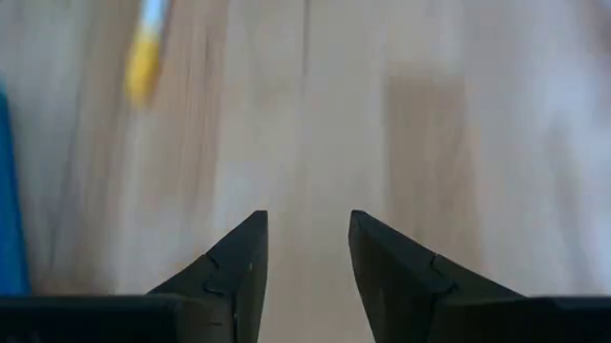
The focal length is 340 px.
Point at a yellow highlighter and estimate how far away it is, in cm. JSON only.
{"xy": [144, 55], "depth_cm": 17.8}
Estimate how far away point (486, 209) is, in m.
0.17
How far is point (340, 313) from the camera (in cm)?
16.2
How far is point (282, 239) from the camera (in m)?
0.17
